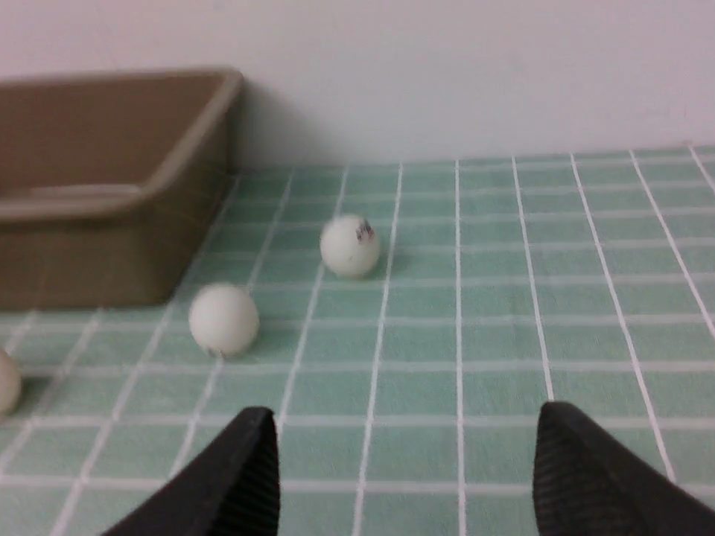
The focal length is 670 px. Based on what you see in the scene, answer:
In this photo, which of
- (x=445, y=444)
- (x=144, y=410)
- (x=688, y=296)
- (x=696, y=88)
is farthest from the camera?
(x=696, y=88)

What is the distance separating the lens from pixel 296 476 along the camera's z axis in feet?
1.071

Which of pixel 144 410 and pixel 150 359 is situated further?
pixel 150 359

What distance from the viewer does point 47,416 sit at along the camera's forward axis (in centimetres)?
38.0

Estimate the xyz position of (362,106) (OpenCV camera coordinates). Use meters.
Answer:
(0.004, -0.136, 0.569)

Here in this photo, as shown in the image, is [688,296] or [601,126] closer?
[688,296]

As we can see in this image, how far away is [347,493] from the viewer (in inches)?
12.43

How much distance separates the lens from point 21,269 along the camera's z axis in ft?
1.393

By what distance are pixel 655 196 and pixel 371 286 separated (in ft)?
0.758

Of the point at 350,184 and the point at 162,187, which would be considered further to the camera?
the point at 350,184

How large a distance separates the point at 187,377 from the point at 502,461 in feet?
0.608

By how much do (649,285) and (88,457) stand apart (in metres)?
0.337

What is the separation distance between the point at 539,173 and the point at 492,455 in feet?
0.969

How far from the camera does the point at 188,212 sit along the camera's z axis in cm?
47.7

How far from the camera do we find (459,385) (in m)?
0.363

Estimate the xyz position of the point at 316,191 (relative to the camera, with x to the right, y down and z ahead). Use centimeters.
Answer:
(-3.4, -6.4, 56.6)

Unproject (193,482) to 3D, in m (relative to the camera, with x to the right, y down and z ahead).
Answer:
(-0.021, 0.028, 0.089)

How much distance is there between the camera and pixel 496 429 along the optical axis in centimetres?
33.6

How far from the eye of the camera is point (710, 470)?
303 millimetres

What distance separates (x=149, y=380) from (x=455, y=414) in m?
0.178

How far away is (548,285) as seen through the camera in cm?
42.7

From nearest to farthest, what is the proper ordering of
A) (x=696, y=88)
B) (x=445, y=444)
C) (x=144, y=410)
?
(x=445, y=444)
(x=144, y=410)
(x=696, y=88)

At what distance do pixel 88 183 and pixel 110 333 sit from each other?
0.216 m
